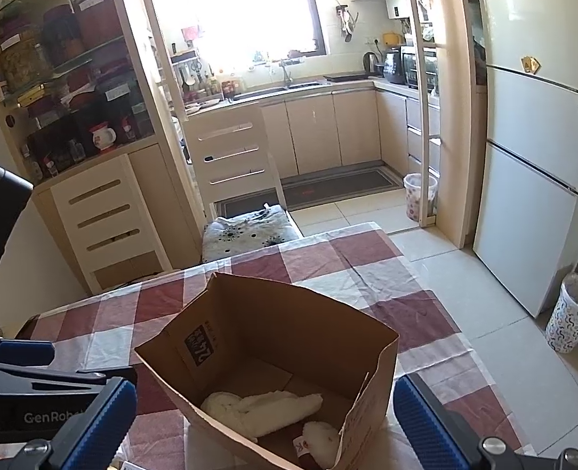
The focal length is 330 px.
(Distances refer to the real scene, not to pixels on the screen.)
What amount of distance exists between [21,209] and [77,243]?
1.254 m

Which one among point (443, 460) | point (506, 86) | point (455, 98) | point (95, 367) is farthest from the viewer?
point (455, 98)

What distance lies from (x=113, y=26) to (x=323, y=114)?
5.943 ft

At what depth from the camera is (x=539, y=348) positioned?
1.066 m

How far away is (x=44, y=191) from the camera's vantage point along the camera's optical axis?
110.0 centimetres

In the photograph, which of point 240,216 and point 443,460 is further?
point 240,216

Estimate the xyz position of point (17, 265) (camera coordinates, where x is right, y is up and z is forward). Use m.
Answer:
(-1.028, -0.074, 0.934)

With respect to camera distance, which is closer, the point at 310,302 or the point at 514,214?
the point at 310,302

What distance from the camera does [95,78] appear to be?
1.048 metres

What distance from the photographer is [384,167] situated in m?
2.689

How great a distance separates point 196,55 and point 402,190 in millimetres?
2018

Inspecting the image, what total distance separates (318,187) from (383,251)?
199.7 centimetres

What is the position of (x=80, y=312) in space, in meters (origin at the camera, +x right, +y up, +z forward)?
(-0.469, -0.161, 0.615)

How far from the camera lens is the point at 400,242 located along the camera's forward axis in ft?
6.036

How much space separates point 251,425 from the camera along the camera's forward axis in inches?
13.03

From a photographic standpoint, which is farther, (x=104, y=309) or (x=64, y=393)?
(x=104, y=309)

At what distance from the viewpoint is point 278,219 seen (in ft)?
4.585

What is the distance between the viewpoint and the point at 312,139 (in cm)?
257.0

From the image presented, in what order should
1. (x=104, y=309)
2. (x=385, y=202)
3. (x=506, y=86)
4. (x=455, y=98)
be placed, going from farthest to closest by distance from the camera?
(x=385, y=202), (x=455, y=98), (x=506, y=86), (x=104, y=309)

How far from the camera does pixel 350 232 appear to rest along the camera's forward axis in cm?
70.0

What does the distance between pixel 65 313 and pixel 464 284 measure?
165.0 cm

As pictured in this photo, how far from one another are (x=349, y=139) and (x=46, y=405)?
8.997 feet

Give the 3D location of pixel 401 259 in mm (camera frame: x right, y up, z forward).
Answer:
(215, -41, 603)
